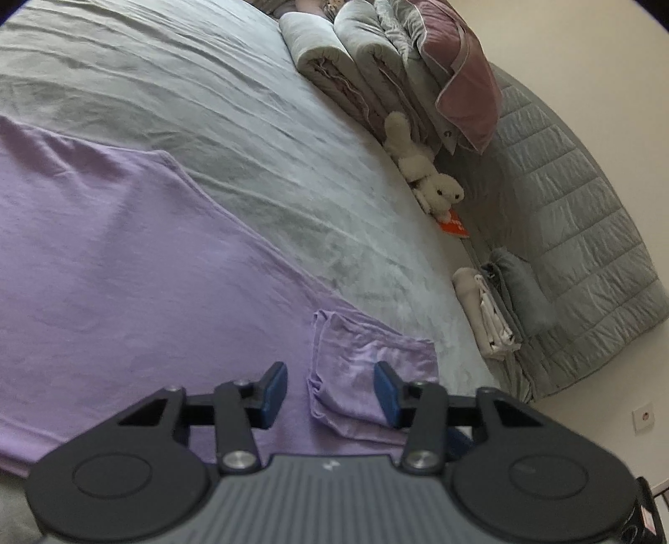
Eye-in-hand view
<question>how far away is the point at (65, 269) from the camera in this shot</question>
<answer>Roughly 4.1in.</answer>
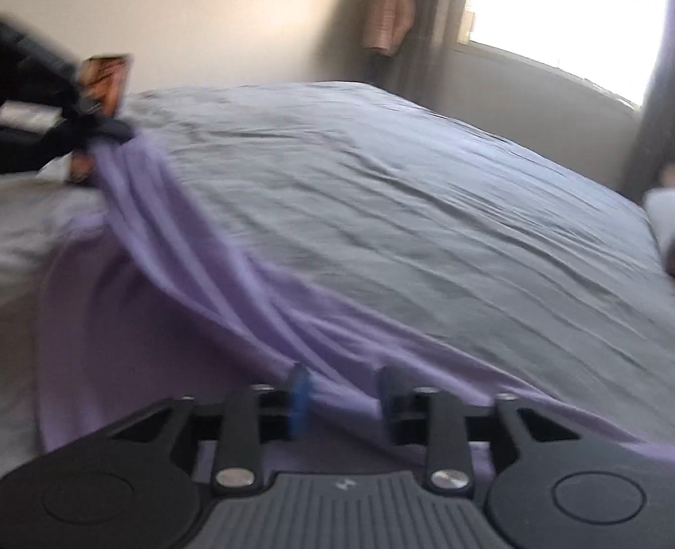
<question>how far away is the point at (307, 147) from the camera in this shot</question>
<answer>Roughly 21.7in.</answer>
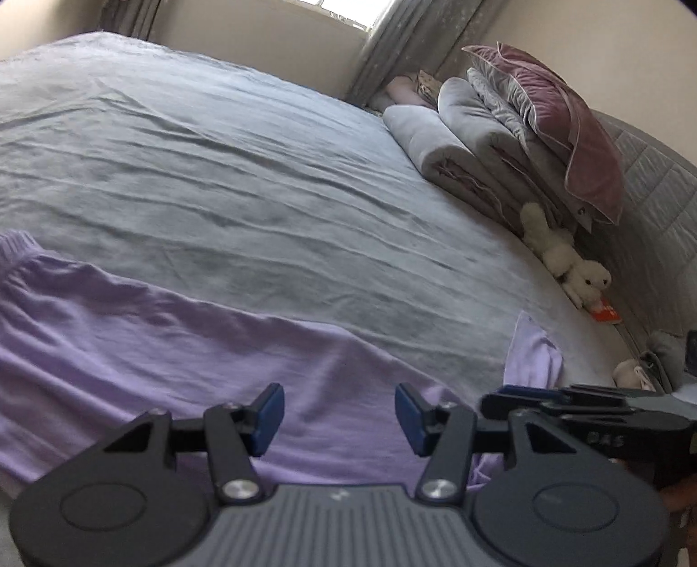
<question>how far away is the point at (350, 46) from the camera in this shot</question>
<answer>Roughly 77.0in.</answer>
